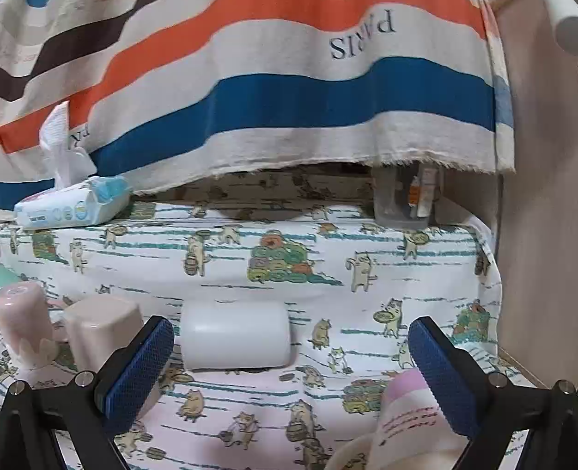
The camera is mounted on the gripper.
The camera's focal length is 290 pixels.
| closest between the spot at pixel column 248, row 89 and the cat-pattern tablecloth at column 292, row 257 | the spot at pixel column 248, row 89 |
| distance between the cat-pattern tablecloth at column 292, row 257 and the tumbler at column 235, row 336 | 11.4 cm |
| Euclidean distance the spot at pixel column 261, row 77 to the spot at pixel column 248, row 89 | 2.1 cm |
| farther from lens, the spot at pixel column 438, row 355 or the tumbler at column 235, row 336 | the tumbler at column 235, row 336 |
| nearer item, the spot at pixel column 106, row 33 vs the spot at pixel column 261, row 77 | the spot at pixel column 261, row 77 |
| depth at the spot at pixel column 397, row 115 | 26.0 cm |
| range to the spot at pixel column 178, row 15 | 30.6 cm |
